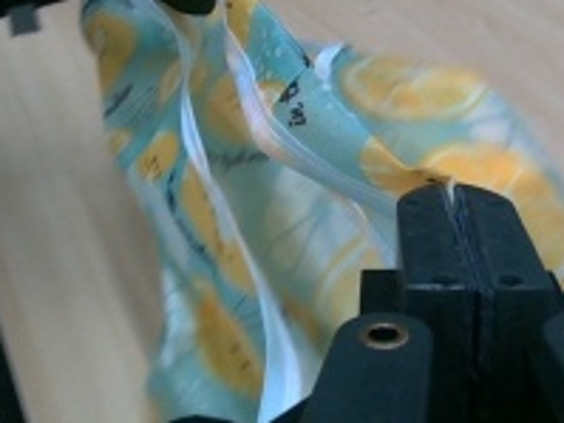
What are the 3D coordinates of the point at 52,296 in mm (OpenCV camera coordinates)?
(-104, 39, 311)

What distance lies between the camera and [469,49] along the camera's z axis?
0.422 meters

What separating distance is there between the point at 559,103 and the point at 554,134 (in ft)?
0.109

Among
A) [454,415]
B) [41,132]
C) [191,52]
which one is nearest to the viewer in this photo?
[454,415]

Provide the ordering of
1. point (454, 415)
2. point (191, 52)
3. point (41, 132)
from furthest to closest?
point (41, 132) > point (191, 52) > point (454, 415)

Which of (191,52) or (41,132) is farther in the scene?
(41,132)

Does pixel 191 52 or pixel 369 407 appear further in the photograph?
pixel 191 52

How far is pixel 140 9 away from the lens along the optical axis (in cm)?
24.4

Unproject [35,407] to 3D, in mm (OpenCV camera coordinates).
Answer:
(-96, 78, 270)

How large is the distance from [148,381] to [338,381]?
21.8cm

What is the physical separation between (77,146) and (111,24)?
15.2 cm

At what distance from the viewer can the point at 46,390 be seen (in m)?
0.274

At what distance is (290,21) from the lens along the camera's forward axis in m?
0.479

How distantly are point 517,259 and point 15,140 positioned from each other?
0.381 m

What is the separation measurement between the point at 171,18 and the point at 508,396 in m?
0.198

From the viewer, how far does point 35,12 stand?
1.741 ft

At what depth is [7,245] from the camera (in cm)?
34.1

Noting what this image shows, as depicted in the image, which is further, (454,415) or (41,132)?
(41,132)

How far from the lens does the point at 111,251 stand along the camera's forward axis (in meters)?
0.327

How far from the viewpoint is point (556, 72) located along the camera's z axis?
15.28 inches

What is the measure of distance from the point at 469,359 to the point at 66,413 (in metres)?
0.224

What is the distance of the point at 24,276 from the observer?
0.323 meters

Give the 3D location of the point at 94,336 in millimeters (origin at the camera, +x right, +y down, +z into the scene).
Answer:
(-80, 54, 291)
